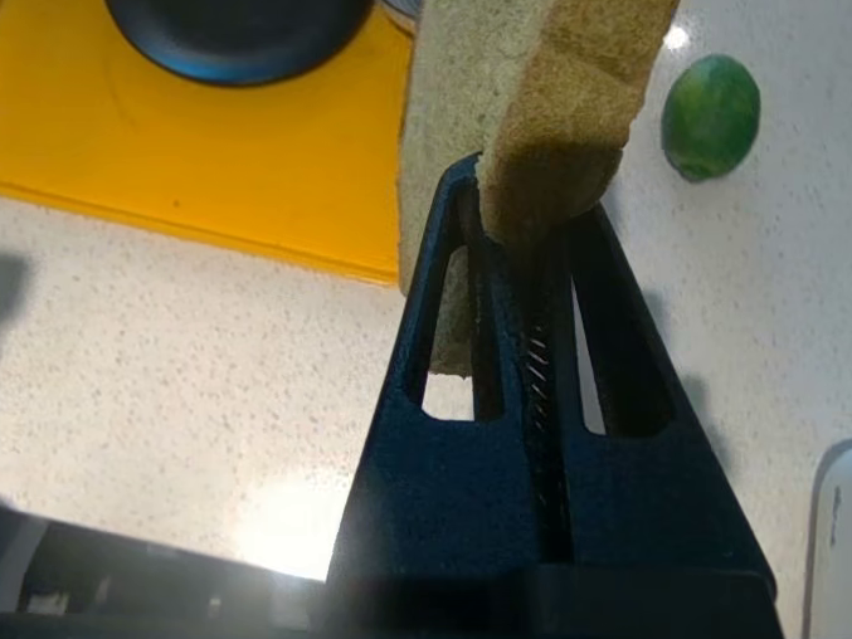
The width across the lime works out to 7.6 cm.
